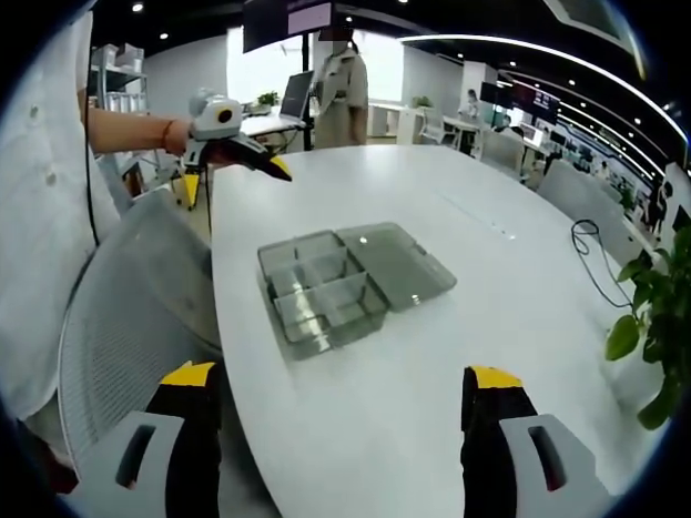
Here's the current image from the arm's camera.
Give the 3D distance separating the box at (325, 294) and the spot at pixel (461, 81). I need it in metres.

It comes to 6.859m.

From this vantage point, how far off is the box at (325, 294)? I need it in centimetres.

Looks like 26.5cm.

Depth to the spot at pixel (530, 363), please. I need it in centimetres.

The camera is 22.1cm from the spot at pixel (530, 363).

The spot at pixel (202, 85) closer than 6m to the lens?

Yes.

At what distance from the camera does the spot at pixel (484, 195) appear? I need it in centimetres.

About 62.8cm.

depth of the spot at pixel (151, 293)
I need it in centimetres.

That's 20.9cm.

